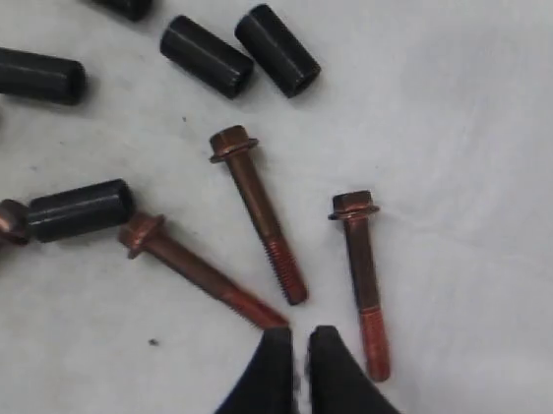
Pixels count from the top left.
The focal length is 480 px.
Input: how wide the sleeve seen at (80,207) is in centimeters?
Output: 1.7
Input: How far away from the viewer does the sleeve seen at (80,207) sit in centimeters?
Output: 17.9
